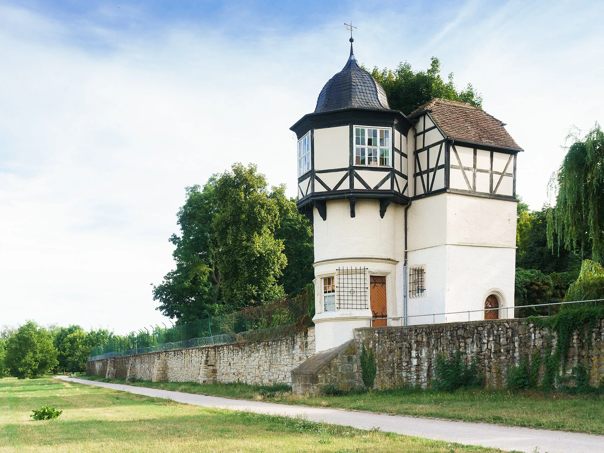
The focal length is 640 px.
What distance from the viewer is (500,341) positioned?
16.9 m

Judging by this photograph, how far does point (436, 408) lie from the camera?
14781 mm

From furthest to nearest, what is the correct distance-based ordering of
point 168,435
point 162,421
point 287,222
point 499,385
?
point 287,222
point 499,385
point 162,421
point 168,435

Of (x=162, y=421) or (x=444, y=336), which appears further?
(x=444, y=336)

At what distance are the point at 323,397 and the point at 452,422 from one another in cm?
719

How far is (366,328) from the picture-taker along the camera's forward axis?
21.0m

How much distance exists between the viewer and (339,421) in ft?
44.1

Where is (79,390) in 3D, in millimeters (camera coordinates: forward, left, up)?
(34719, 12086, -8882)

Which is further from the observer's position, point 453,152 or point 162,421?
point 453,152

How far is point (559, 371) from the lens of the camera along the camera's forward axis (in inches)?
592

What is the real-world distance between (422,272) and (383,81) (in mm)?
10172

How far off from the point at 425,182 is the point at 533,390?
970 cm

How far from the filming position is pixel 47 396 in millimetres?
28016

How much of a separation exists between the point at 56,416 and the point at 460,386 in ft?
34.9

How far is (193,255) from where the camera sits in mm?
44625

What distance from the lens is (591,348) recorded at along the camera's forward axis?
14359 mm

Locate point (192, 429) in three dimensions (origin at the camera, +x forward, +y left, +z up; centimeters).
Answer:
(1241, 213, -394)

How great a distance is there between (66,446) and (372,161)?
1513 centimetres

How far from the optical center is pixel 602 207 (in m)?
15.4

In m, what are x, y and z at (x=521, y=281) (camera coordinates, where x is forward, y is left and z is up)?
(28.94, -9.94, -2.48)

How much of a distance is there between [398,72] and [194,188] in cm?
2185

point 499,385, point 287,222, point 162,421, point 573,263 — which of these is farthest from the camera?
point 287,222

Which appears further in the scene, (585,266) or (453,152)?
(453,152)
